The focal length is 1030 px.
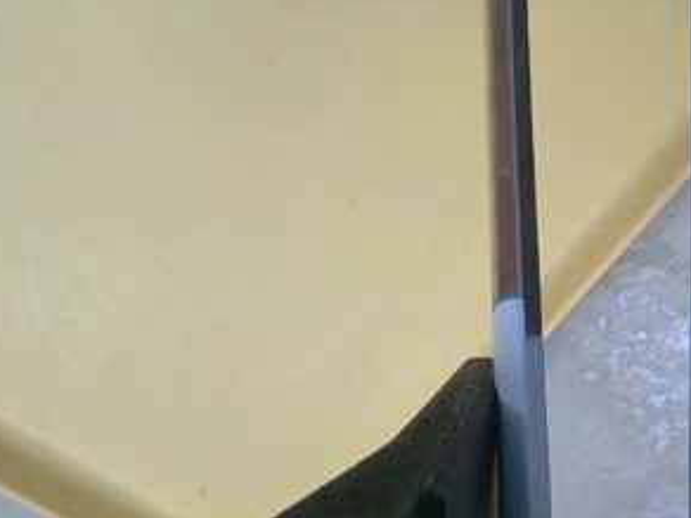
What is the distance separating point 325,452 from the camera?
290 millimetres

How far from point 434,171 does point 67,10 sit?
3.50 inches

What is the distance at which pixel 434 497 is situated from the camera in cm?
9.4

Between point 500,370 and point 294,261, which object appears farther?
point 294,261

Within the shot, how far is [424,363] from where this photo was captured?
10.88 inches

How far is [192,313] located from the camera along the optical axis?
0.919 ft

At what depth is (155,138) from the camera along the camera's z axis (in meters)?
0.264

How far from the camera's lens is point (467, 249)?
0.263 m

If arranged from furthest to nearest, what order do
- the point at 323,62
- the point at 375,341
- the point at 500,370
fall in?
the point at 375,341
the point at 323,62
the point at 500,370

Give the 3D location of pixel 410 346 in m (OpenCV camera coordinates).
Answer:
(0.018, 0.023, 0.275)

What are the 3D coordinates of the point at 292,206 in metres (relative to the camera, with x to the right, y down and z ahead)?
(-0.012, -0.013, 0.266)

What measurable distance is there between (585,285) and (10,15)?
146 millimetres

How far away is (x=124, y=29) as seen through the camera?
25.6 centimetres

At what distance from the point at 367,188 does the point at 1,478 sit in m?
0.124

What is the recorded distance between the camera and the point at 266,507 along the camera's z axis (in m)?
0.298

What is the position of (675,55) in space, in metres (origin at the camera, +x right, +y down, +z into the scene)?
(0.078, -0.049, 0.238)

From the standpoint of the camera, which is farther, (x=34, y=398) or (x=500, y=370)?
(x=34, y=398)

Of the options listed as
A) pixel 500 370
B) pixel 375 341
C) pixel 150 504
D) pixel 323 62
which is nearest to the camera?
pixel 500 370

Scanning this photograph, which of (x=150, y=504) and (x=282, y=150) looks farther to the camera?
(x=150, y=504)

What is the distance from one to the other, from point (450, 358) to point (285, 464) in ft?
0.181

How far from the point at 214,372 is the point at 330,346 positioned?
3.1 cm

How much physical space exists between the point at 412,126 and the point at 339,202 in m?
0.027

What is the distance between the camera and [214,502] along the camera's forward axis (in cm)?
30.0
